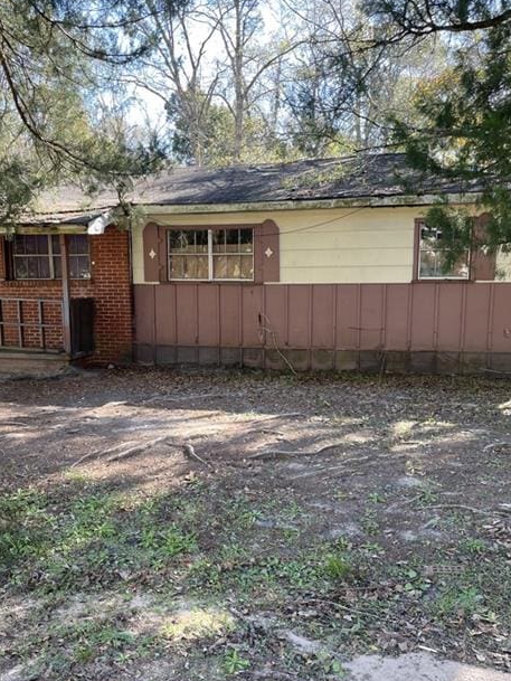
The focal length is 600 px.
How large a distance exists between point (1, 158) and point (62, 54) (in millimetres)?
1337

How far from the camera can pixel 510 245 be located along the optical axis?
565 cm

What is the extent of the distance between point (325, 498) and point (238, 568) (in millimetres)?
1210

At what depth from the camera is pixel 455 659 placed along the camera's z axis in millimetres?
2487

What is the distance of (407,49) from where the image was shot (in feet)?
16.1

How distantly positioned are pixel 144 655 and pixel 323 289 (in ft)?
25.2

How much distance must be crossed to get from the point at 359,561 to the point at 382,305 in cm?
654

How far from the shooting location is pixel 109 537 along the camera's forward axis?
364 centimetres

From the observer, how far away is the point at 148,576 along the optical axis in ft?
10.4

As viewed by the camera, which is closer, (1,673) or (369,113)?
(1,673)

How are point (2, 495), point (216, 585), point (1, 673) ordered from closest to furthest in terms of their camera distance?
point (1, 673) → point (216, 585) → point (2, 495)

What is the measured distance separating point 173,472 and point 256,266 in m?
5.52

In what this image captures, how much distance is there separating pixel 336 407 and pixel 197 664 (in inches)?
198

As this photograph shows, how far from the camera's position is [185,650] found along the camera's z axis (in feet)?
8.27

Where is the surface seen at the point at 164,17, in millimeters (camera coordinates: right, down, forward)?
(-763, -2712, 5177)

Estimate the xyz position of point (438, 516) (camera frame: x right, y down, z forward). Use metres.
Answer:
(1.22, 1.17, 3.96)

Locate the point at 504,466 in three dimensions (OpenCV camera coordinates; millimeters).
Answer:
(2066, 1049, 4977)

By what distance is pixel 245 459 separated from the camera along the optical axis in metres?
5.21

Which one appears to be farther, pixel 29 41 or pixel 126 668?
pixel 29 41

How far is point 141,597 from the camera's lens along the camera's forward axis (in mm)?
2968

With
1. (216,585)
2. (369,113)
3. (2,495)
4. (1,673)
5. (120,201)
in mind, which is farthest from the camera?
(120,201)

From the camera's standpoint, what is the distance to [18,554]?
341 centimetres

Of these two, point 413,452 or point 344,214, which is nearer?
point 413,452
